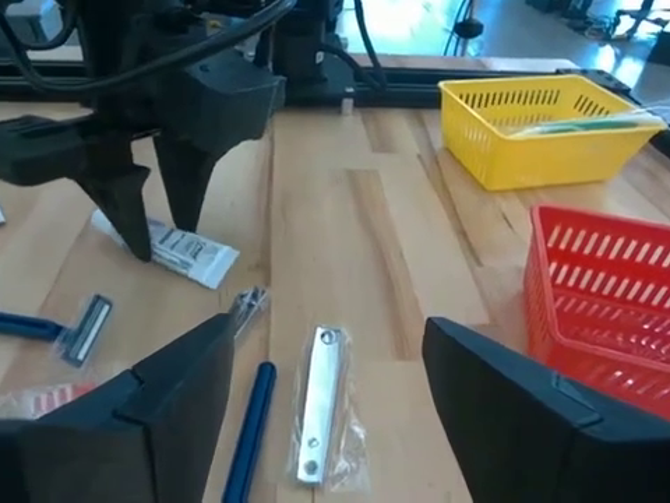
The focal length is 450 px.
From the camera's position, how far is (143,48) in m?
0.21

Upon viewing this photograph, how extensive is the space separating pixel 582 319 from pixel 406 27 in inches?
129.70

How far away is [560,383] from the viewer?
0.07 m

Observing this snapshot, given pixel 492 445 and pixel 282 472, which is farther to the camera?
pixel 282 472

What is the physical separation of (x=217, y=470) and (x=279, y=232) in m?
0.17

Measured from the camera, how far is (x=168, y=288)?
0.908 ft

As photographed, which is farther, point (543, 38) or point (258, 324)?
point (543, 38)

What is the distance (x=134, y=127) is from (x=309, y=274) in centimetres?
13.8

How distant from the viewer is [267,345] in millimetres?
252

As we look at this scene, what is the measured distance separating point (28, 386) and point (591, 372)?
27.1 cm

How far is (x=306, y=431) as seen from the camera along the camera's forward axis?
0.692 ft

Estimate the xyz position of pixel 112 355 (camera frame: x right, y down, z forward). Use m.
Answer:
(-0.121, 0.057, 0.236)

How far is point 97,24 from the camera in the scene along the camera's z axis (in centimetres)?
20.9

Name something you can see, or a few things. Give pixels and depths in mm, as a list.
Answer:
- slim packet (320, 398): 222 mm
- blue handle (250, 418): 210 mm

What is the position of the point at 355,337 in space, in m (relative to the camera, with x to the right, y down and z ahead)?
(0.011, 0.050, 0.263)

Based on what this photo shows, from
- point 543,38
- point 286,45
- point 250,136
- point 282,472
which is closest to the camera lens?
point 282,472

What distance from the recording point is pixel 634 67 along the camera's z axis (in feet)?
10.96

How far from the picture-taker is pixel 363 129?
1.527ft
